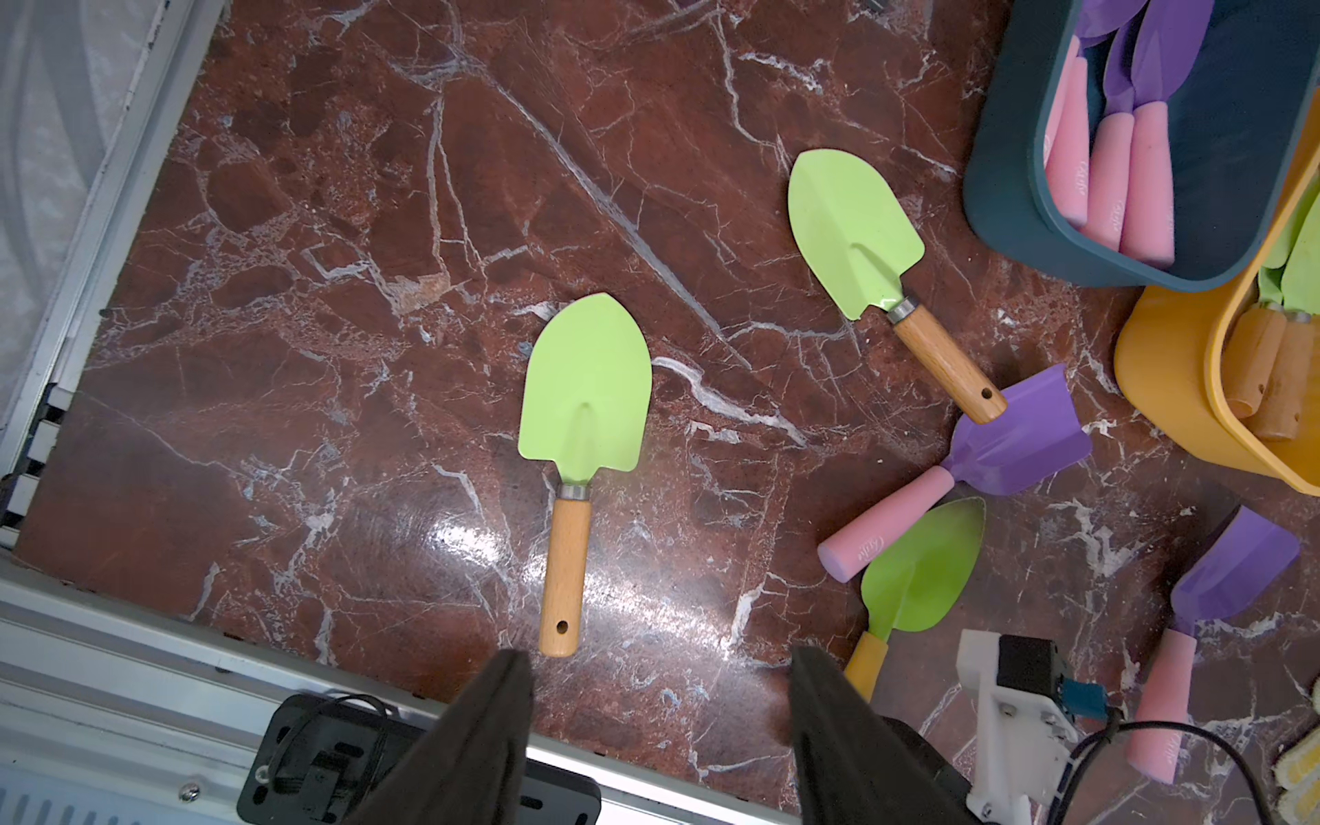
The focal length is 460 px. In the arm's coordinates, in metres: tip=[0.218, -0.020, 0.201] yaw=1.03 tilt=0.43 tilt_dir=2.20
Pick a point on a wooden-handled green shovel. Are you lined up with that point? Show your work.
Wooden-handled green shovel: pixel (582, 399)
Going straight down, the gripper lands at: (602, 473)
Gap right in the picture ≈ -0.012 m
Gap up in the picture ≈ 0.043 m
Picture right, in the arm's axes = (cos(yaw), sin(yaw)) = (cos(1.03), sin(1.03)) = (0.515, 0.857)
Picture up, in the arm's axes = (-sin(yaw), cos(yaw)) = (-0.857, 0.515)
Move = gap right × picture right + gap up × picture up = -0.012 × (0.515, 0.857) + 0.043 × (-0.857, 0.515) = (-0.043, 0.012) m
Target = tip + move = (0.218, -0.020) + (-0.043, 0.012) = (0.175, -0.008) m
Length of the move = √((-0.043)² + 0.012²) = 0.045 m
Lined up (within 0.02 m)? 0.045 ≥ 0.02, so no
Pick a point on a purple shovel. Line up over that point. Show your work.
Purple shovel: pixel (1021, 442)
Going straight down, the gripper lands at: (602, 473)
Gap right in the picture ≈ 0.289 m
Gap up in the picture ≈ 0.014 m
Picture right, in the arm's axes = (cos(yaw), sin(yaw)) = (cos(1.03), sin(1.03)) = (0.515, 0.857)
Picture up, in the arm's axes = (-sin(yaw), cos(yaw)) = (-0.857, 0.515)
Move = gap right × picture right + gap up × picture up = 0.289 × (0.515, 0.857) + 0.014 × (-0.857, 0.515) = (0.137, 0.255) m
Target = tip + move = (0.218, -0.020) + (0.137, 0.255) = (0.355, 0.235) m
Length of the move = √(0.137² + 0.255²) = 0.289 m
Lined up to begin with (within 0.02 m)? 0.289 ≥ 0.02, so no
